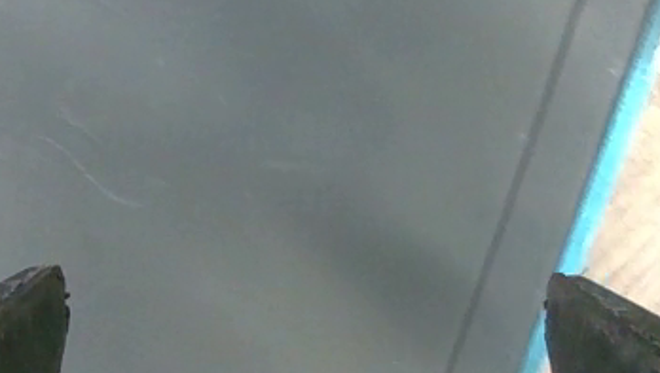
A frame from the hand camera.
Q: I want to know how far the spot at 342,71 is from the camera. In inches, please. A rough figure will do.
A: around 8 inches
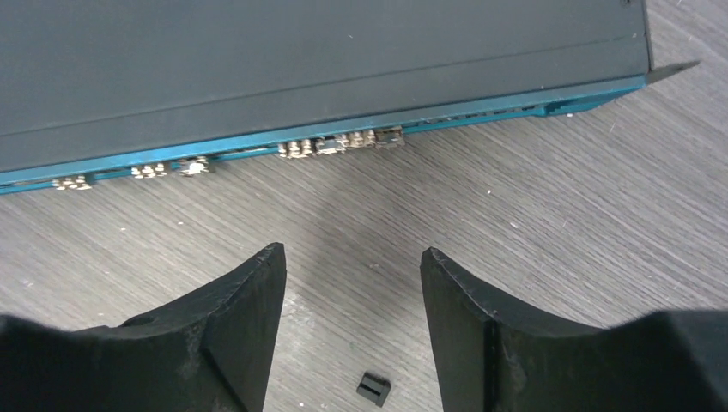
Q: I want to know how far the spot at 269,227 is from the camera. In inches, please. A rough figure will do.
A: around 8 inches
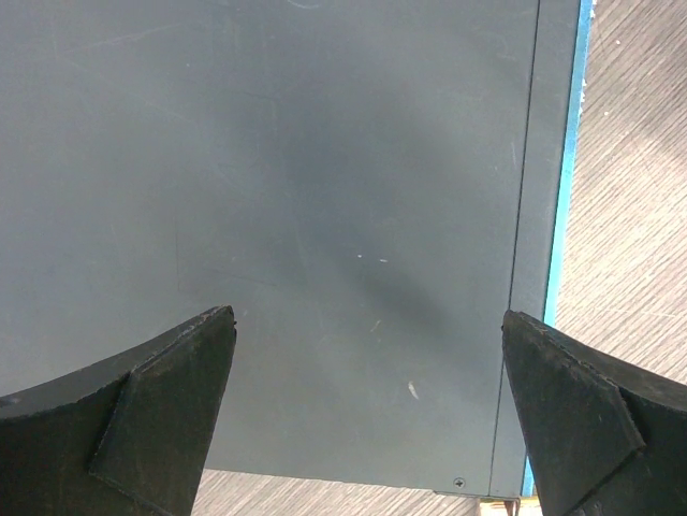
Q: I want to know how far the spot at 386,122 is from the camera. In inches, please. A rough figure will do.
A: around 8 inches
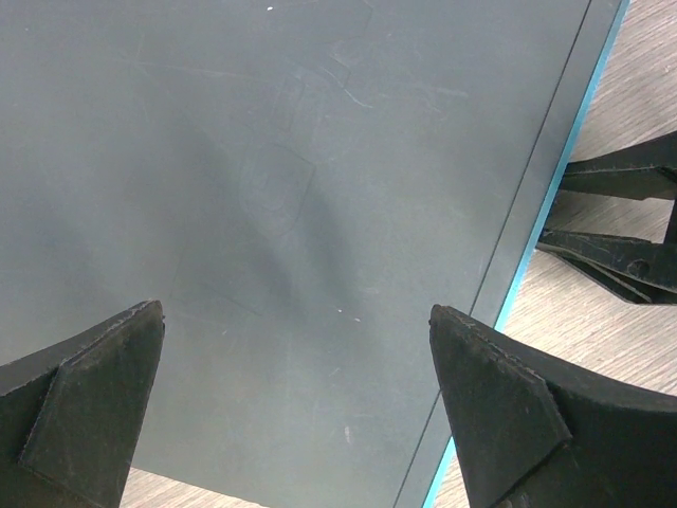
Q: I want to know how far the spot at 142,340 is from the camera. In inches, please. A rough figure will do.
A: around 5 inches
